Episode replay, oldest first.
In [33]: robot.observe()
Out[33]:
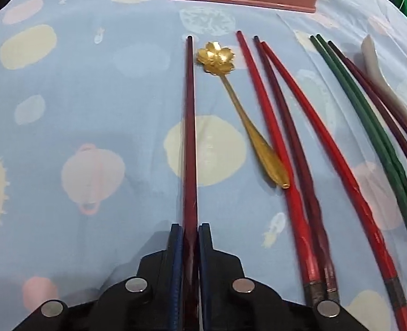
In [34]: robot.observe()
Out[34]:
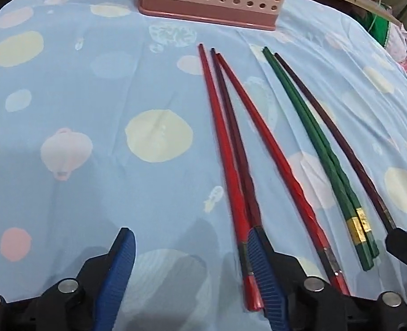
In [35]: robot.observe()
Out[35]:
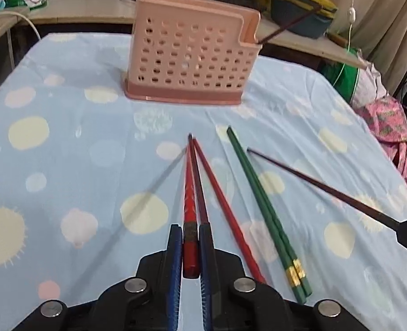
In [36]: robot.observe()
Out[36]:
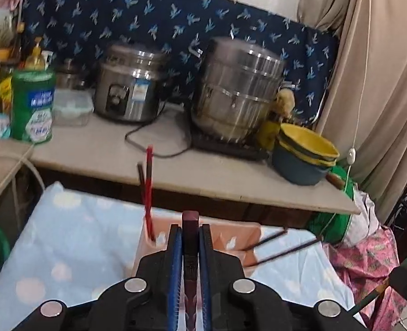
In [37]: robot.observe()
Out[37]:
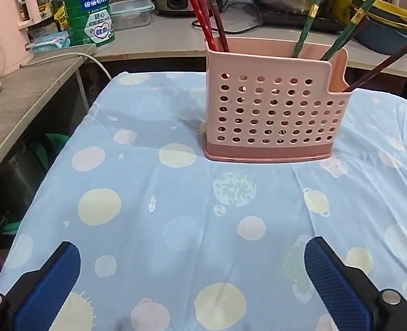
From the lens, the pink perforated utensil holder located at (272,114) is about 0.309 meters away.
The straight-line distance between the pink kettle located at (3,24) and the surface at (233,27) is 0.611 meters.
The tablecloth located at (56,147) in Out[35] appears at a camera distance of 0.277 meters.
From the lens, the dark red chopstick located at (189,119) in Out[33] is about 0.159 meters away.
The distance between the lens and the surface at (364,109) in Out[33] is 0.189 meters.
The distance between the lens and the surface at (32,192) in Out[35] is 0.232 meters.
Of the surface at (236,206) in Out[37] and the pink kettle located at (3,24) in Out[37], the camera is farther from the pink kettle located at (3,24) in Out[37].
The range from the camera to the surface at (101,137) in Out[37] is 0.384 meters.
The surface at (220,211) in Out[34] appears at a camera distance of 0.161 meters.
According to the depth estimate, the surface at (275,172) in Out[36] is 0.928 meters from the camera.
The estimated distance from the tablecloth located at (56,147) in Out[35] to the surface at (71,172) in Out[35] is 0.042 meters.
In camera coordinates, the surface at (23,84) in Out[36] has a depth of 0.541 meters.
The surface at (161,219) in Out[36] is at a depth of 0.373 meters.
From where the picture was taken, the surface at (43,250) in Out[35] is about 0.199 meters away.
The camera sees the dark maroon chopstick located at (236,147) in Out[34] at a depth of 0.191 meters.
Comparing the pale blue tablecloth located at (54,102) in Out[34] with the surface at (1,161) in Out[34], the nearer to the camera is the surface at (1,161) in Out[34].
